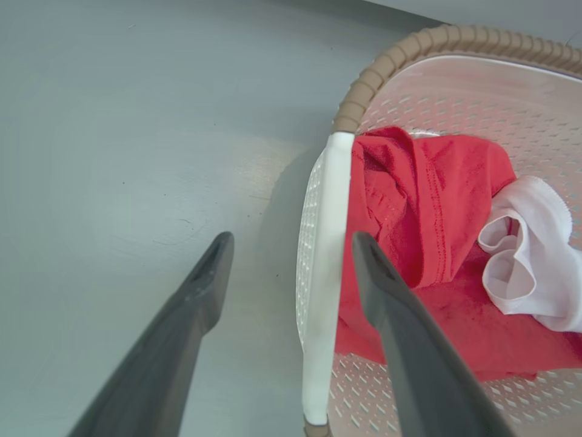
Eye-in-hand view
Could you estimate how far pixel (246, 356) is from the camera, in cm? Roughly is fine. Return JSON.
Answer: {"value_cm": 22}
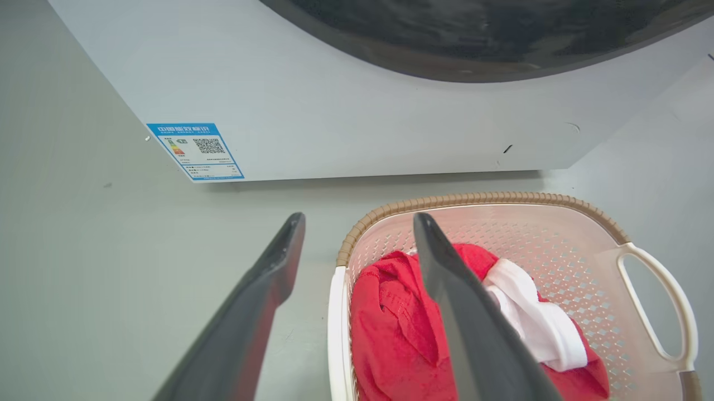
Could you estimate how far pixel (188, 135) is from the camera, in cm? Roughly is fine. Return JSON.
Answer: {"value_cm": 30}
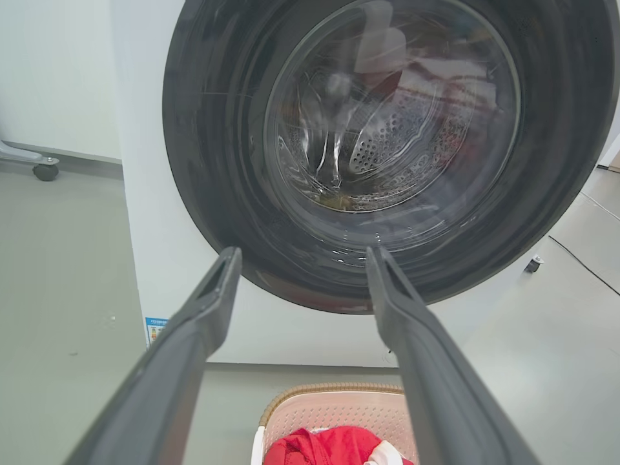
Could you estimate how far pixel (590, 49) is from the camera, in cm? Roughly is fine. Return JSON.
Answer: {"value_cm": 30}
